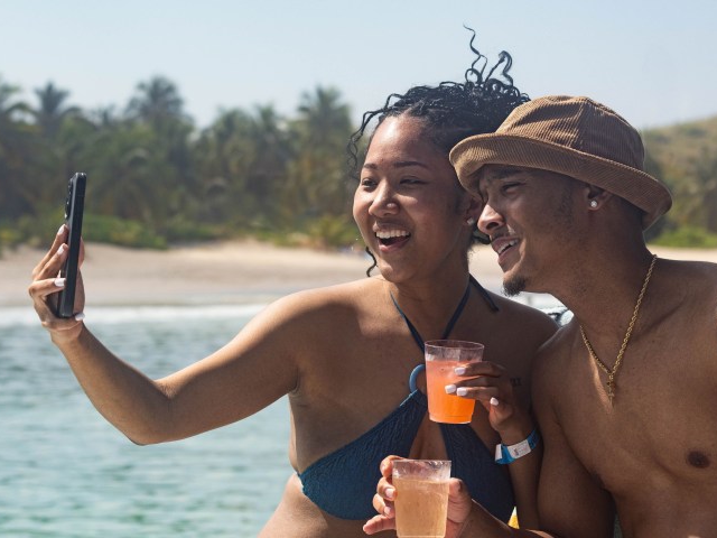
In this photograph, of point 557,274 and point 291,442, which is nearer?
point 557,274

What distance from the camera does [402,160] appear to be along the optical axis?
3.25 metres

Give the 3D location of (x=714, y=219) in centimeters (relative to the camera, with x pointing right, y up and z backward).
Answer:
(1931, 271, -6171)

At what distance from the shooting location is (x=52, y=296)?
282cm

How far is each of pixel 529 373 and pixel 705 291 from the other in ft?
2.63

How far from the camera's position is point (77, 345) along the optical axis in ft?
9.52

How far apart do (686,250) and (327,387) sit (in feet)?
163

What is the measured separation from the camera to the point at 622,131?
113 inches

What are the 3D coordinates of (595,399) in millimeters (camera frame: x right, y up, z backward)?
(615, -339, -2951)

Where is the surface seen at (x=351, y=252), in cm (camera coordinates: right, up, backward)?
(-33, 74, -5203)

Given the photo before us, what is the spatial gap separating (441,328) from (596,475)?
710mm

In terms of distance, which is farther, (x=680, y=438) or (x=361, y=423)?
(x=361, y=423)

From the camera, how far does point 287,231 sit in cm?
5671

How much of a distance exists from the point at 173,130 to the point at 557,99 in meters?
62.3

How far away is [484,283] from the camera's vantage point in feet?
126

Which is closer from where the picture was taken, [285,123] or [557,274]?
[557,274]

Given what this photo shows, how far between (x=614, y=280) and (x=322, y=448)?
3.31 feet

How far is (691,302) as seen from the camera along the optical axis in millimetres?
2752

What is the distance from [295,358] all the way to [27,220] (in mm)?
45903

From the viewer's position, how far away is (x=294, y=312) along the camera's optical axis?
3.32 metres

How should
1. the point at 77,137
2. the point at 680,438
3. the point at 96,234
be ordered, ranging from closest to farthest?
1. the point at 680,438
2. the point at 96,234
3. the point at 77,137

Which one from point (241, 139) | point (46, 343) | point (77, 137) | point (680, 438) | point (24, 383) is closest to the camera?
point (680, 438)

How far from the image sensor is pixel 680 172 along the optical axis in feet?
219
